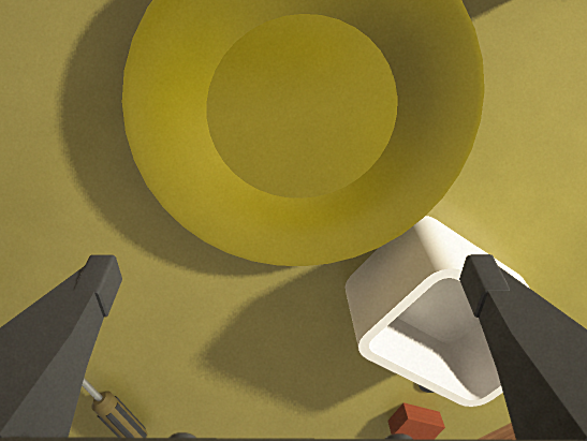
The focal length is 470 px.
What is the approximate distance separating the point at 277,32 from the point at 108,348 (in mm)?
237

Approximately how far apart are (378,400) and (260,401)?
0.09 metres

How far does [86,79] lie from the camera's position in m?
0.22

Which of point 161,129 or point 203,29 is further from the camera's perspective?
point 161,129

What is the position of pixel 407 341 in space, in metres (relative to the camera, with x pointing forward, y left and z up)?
(0.299, -0.072, -0.077)

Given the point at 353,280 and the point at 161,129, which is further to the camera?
the point at 353,280

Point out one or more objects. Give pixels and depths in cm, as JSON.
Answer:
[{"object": "block", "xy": [416, 422], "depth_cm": 36.1}, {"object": "plate", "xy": [303, 101], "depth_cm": 22.9}, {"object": "tray", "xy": [433, 323], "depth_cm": 32.0}, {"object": "screwdriver", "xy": [115, 413], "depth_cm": 33.7}]

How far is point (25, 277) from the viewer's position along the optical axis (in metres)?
0.28

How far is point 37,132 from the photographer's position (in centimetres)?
23.3

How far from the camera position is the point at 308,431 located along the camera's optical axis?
38.5cm

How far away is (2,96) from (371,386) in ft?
1.00

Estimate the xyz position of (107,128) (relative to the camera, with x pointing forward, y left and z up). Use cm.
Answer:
(23.4, 9.4, 4.7)

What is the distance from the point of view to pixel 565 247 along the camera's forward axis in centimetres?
29.4

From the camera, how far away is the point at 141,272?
0.937 ft

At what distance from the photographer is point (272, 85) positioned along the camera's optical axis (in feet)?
0.73

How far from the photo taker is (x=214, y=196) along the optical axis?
0.811ft

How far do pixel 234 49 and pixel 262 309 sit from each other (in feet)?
0.55

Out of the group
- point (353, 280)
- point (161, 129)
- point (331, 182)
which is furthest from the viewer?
point (353, 280)
